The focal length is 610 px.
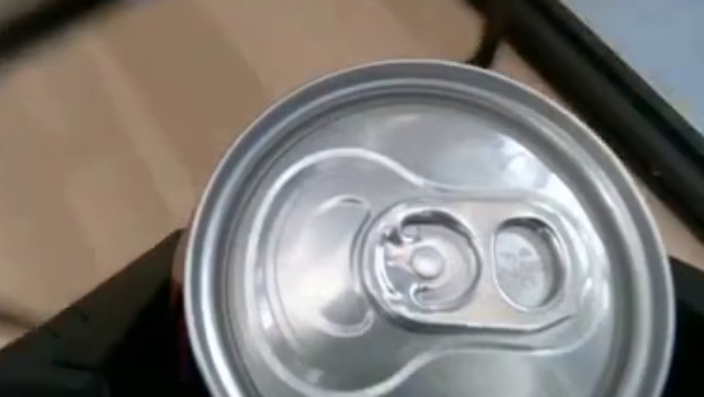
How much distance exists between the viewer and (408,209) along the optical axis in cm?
6.8

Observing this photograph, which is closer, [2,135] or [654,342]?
[654,342]

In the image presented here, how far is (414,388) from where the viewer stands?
66mm

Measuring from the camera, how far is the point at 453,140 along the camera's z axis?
0.237ft

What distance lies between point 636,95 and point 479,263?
0.21 metres

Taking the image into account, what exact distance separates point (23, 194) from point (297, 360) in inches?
8.61

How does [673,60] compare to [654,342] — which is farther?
[673,60]

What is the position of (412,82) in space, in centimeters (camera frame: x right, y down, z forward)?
(0.7, -1.4, 7.3)

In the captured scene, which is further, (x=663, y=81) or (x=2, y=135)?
(x=663, y=81)

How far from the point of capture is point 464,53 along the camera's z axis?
10.47 inches

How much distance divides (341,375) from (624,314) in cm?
3.3

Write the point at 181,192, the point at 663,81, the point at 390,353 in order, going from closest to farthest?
the point at 390,353 → the point at 181,192 → the point at 663,81

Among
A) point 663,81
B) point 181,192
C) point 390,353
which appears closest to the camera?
point 390,353

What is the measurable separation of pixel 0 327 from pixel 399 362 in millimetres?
209

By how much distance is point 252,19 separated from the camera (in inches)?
10.77

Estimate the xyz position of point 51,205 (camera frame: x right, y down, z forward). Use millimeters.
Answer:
(-122, 3, 240)

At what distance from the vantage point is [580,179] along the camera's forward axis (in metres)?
0.07

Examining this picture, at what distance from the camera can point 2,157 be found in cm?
24.8

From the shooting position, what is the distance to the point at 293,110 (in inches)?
2.87

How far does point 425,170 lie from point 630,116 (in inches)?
7.89

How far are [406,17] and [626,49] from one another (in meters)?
1.13

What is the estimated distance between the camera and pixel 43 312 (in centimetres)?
22.5

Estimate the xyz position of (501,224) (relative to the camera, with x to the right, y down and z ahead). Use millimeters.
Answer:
(17, 3, 70)
